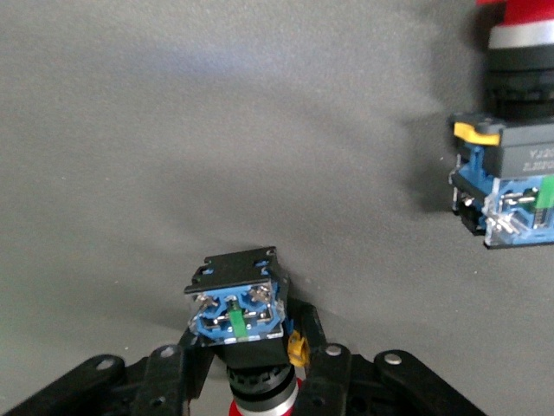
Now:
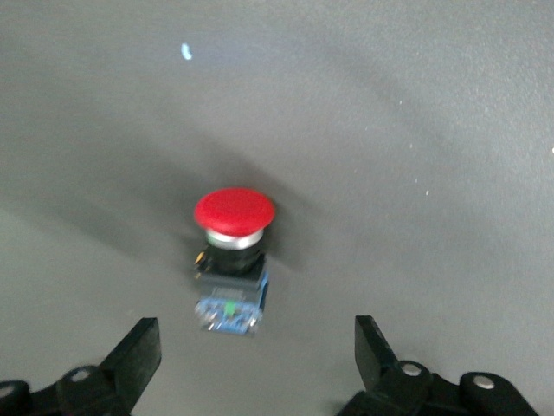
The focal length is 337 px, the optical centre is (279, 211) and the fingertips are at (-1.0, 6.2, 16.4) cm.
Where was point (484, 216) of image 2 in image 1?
out of view
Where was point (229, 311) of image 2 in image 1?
[544, 203]
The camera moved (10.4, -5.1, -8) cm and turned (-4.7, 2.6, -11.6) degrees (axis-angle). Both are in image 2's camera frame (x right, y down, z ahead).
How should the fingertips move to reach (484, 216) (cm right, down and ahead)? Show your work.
Same point in image 1: out of view, so can't triangulate
Depth ≈ 17.7 cm
Right of the camera = (x - centre x) * depth / focal length = (484 - 279) * 17.7 / 337 = 10.8 cm
Down from the camera = (y - centre y) * depth / focal length = (216 - 211) * 17.7 / 337 = 0.3 cm
From the fingertips = (right, down, depth) - fingertips = (10.8, 0.3, 17.7) - (-1.0, 6.2, 16.4) = (11.8, -5.9, 1.3) cm
Would closing now pinch that exact spot? no
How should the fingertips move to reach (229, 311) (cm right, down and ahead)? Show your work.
Same point in image 1: (544, 203)
Lens distortion: small
Without the rotation = (544, 203) rotated by (4.7, -2.6, 11.6) degrees = (519, 226)
Parallax in x = 519 - 229 = 290 px
Pixels from centre = 519 - 279 = 240 px
Depth = (focal length * move right - pixels from centre * move ahead) / parallax = (337 * 10.4 - 240 * (-8)) / 290 = (3504.8 - (-1920)) / 290 = 5424.8 / 290 = 18.7 cm
Right of the camera = (x - centre x) * depth / focal length = (229 - 279) * 18.7 / 337 = -2.8 cm
Down from the camera = (y - centre y) * depth / focal length = (311 - 211) * 18.7 / 337 = 5.5 cm
From the fingertips = (right, down, depth) - fingertips = (-2.8, 5.5, 18.7) - (-1.0, 6.2, 16.4) = (-1.8, -0.7, 2.3) cm
Would closing now pinch that exact spot? no
